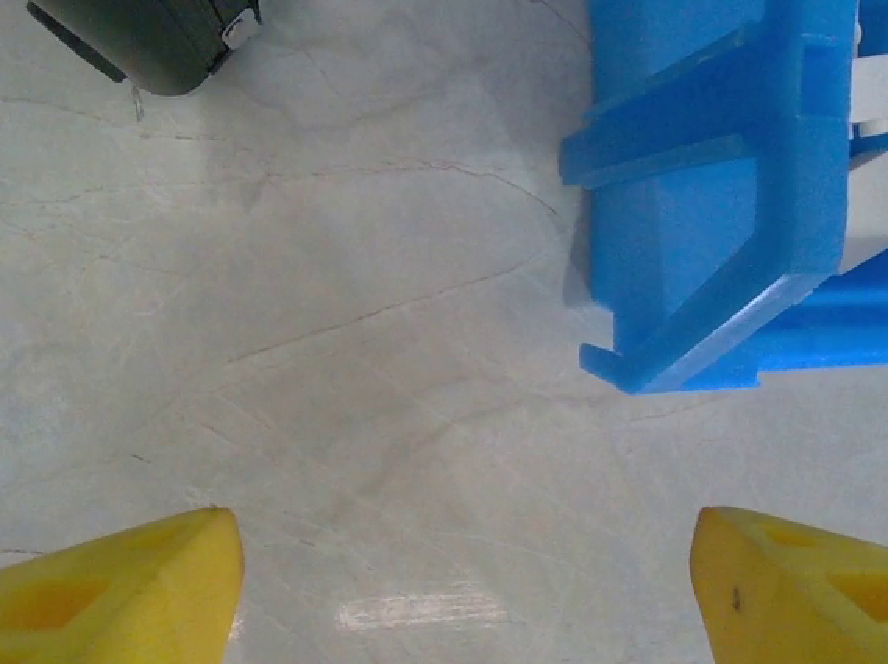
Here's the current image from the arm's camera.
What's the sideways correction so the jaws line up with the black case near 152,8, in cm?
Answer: 6 centimetres to the left
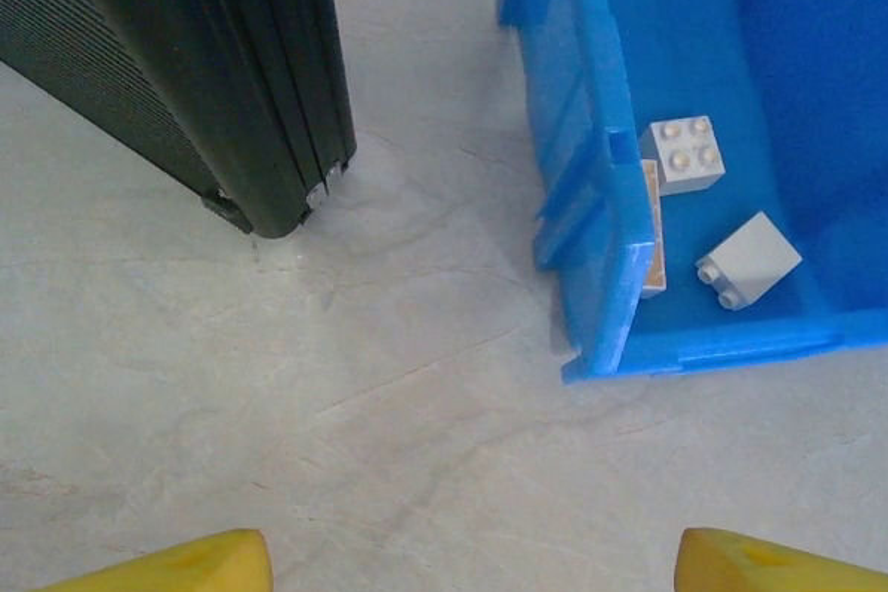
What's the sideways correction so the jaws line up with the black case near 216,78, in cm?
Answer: 7 centimetres to the left
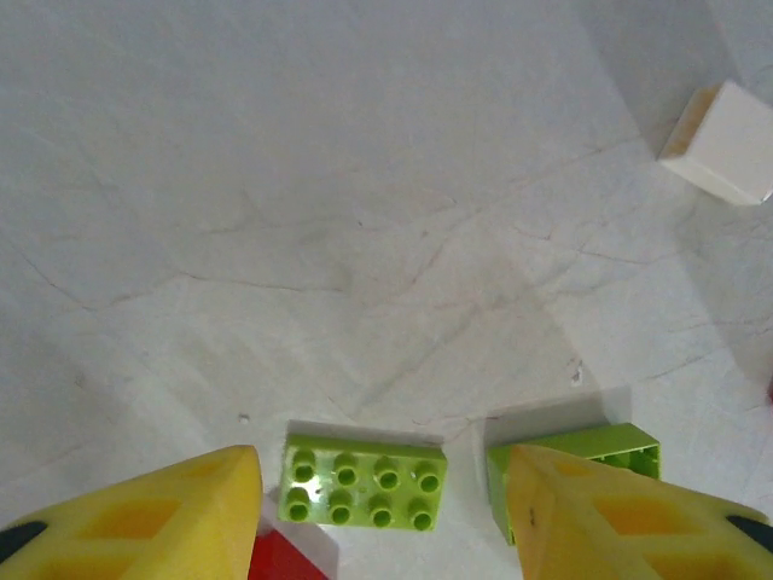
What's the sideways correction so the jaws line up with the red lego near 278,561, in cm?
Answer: 4 centimetres to the left
